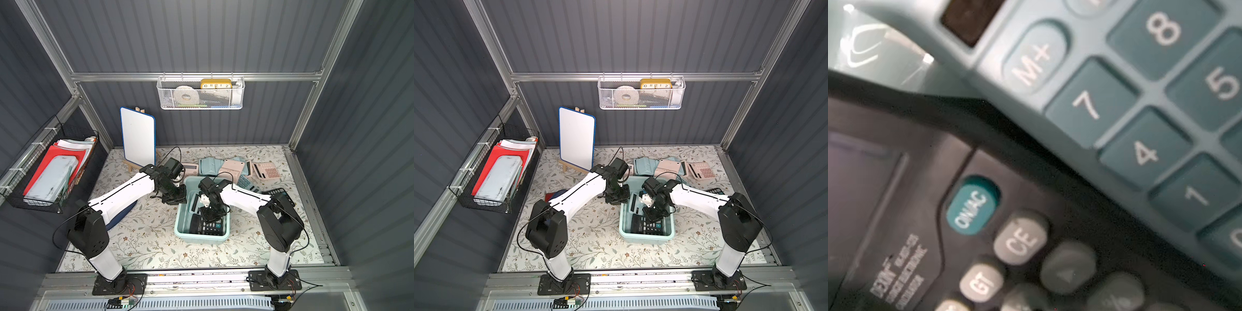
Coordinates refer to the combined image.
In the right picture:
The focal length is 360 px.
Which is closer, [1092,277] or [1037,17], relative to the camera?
[1037,17]

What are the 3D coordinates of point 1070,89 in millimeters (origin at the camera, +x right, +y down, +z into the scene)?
(7, -14, 81)

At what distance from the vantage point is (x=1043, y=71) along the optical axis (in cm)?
8.0

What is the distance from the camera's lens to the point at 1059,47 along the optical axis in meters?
0.08

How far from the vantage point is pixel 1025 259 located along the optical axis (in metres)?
0.09

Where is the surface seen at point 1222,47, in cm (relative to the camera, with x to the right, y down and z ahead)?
(3.5, -1.9, 7.0)

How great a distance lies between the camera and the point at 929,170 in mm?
84

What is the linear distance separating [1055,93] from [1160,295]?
0.182 ft

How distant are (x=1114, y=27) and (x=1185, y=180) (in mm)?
39

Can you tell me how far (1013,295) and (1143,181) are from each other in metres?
0.04

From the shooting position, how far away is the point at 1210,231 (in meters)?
0.10

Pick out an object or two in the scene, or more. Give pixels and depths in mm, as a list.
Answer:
- blue calculator (1239, 27): 67 mm
- black calculator (1015, 281): 100 mm

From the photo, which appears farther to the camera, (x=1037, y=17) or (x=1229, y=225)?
(x=1229, y=225)

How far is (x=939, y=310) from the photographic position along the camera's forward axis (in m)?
0.11

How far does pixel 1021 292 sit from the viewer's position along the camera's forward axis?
100 millimetres

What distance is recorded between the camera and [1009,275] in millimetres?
99

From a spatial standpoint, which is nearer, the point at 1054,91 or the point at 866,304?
the point at 1054,91
